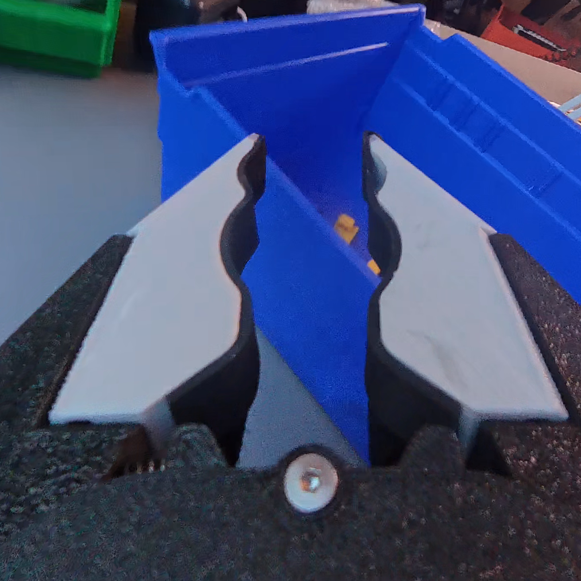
What distance separates pixel column 237, row 183 from the camera? [millimetres] Return JSON. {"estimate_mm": 108}
How far away does pixel column 331, row 254 sit from the point where this was shot? [millimetres] Return JSON. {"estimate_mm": 158}
At what distance from the camera does pixel column 155, row 444 appear? [millimetres] Return JSON. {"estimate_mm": 71}
